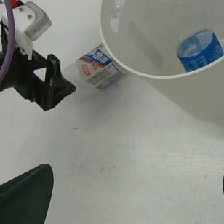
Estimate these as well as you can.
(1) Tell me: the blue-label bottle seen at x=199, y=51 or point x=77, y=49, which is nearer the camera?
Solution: the blue-label bottle seen at x=199, y=51
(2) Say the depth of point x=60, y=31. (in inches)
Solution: 29.0 in
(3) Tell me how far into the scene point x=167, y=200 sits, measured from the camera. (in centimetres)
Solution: 49.4 cm
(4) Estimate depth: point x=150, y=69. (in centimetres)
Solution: 45.3 cm
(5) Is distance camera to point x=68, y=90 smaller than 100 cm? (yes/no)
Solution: yes
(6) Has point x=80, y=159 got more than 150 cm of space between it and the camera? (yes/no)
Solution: no
